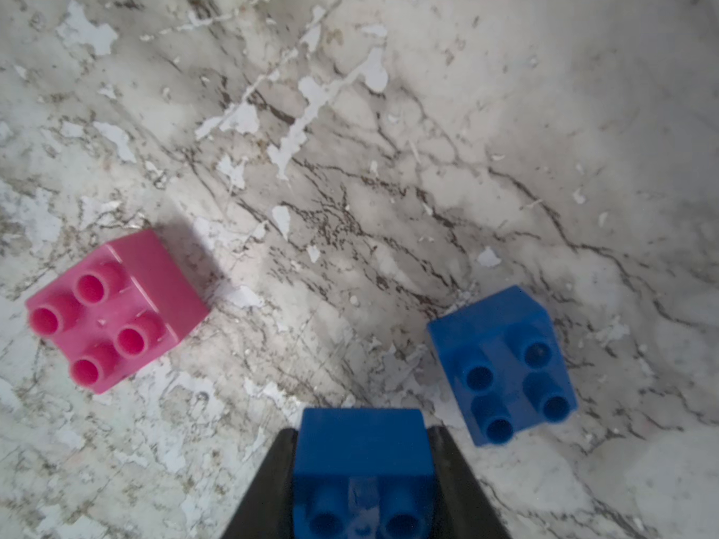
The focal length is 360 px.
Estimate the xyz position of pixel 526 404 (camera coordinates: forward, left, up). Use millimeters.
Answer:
(105, -47, -35)

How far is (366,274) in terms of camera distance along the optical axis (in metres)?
0.12

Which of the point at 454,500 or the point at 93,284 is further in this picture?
the point at 93,284

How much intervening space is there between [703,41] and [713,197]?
0.04 m

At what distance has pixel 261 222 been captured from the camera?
0.11m

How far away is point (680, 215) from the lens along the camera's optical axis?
0.363ft

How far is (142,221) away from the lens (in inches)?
4.37

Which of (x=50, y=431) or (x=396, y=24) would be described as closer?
(x=396, y=24)

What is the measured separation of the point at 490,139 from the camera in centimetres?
10.5

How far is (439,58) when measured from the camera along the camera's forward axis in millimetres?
99

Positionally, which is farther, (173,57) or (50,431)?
(50,431)

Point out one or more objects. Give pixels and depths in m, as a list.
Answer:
- table (373,304): 0.118 m
- pink brick (117,313): 0.099 m

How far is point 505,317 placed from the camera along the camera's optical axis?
0.10 meters

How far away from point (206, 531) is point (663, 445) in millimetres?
171

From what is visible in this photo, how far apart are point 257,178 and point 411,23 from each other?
6.0 centimetres

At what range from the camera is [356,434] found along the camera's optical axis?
8.9 cm

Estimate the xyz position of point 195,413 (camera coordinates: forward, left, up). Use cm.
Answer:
(12.9, 5.8, -4.7)

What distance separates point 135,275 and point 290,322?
0.153 feet
